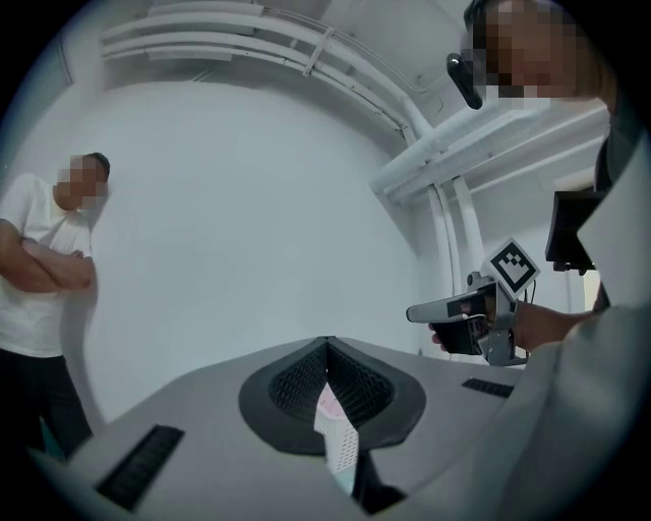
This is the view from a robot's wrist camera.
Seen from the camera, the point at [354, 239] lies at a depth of 840 millimeters.
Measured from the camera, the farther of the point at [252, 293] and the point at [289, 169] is the point at [289, 169].
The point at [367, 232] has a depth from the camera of 904 millimeters.
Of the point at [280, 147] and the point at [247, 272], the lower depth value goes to the point at [247, 272].
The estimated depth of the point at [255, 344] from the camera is 516 millimeters.
